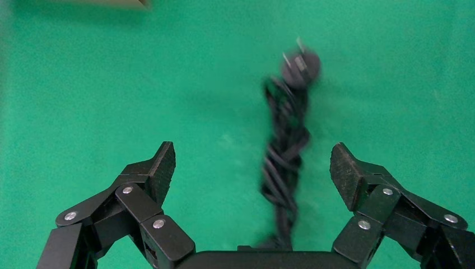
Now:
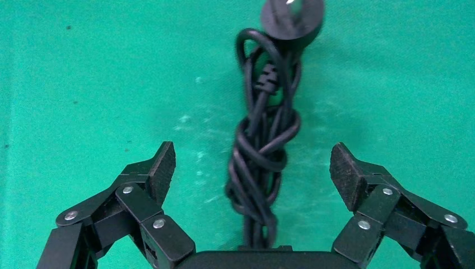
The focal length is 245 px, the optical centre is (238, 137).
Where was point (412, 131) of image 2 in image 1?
[398, 143]
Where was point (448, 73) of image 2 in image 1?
[420, 101]
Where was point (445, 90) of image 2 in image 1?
[419, 113]
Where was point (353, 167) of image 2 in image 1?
on the gripper
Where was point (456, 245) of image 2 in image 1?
on the gripper
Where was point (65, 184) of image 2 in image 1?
hidden
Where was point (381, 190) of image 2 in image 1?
on the gripper
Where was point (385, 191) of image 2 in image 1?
on the gripper
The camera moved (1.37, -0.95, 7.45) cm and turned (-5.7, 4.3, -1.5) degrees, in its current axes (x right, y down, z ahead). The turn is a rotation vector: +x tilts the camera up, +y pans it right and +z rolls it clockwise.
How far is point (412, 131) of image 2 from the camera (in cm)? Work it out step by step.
In image 1: (398, 143)
Lens distortion: small
With the camera's turn undone = (398, 143) rotated by (5.7, -4.3, 1.5) degrees = (373, 123)
Disparity in x = 373 - 412 = -39 px
Pixels from centre = 373 - 238 = 135 px
Depth = (focal length * move right - pixels from centre * move ahead) / disparity = (245 * 1.37 - 135 * 7.45) / (-39) = (335.65 - 1005.75) / (-39) = -670.1 / (-39) = 17.2 cm
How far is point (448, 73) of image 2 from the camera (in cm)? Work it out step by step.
In image 1: (420, 101)
Lens distortion: small
With the camera's turn undone = (420, 101) rotated by (5.7, -4.3, 1.5) degrees = (397, 83)
Disparity in x = 397 - 448 = -51 px
Pixels from centre = 397 - 238 = 159 px
Depth = (focal length * move right - pixels from centre * move ahead) / disparity = (245 * 1.37 - 159 * 7.45) / (-51) = (335.65 - 1184.55) / (-51) = -848.9 / (-51) = 16.6 cm
